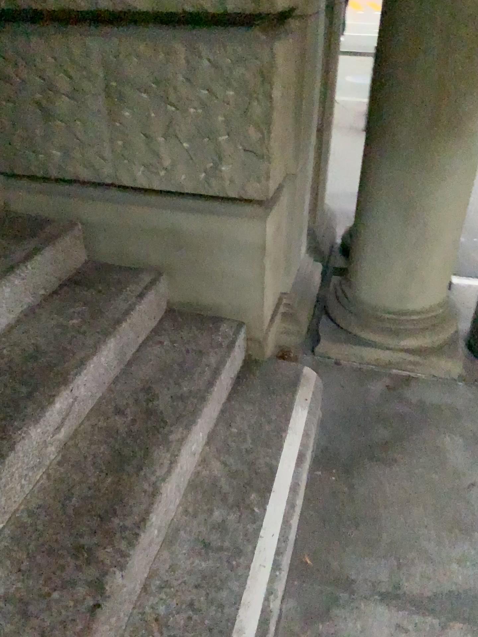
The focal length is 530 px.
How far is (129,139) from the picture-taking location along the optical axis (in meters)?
1.68

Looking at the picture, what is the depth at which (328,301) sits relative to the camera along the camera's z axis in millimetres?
2297

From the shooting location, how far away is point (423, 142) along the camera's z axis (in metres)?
1.78

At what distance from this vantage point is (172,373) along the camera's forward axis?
167cm

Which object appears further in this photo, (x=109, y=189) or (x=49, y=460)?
(x=109, y=189)

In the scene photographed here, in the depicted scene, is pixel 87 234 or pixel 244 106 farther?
pixel 87 234

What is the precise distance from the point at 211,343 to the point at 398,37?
3.78ft

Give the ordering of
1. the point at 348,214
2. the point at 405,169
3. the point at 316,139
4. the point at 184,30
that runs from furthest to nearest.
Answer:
the point at 348,214 > the point at 316,139 > the point at 405,169 > the point at 184,30

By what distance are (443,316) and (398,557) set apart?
3.36 feet

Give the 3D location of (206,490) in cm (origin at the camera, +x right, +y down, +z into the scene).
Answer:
(-9, 50, 148)

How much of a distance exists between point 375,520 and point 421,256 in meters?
0.99

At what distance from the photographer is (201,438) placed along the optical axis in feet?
5.26

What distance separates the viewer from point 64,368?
1426 millimetres

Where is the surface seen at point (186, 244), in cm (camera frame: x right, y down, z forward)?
(-18, -24, 183)

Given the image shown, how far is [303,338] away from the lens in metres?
2.35

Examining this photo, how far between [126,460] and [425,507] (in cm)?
92

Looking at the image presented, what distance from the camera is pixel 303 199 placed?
7.53 ft

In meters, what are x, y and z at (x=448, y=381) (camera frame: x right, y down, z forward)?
(0.84, 0.28, 2.11)

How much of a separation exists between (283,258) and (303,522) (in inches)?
40.0

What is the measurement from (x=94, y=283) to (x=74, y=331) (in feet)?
0.96

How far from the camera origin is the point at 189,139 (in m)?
1.63

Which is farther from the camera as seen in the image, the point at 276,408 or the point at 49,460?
the point at 276,408

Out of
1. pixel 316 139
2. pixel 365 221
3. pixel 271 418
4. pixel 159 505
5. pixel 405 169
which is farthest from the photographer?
pixel 316 139
